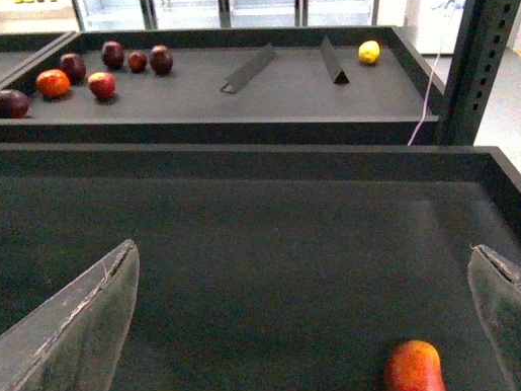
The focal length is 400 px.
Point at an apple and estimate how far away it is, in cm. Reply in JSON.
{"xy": [416, 375], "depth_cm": 42.2}
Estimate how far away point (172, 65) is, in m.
1.29
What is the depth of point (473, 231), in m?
0.67
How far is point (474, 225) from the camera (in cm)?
67.6
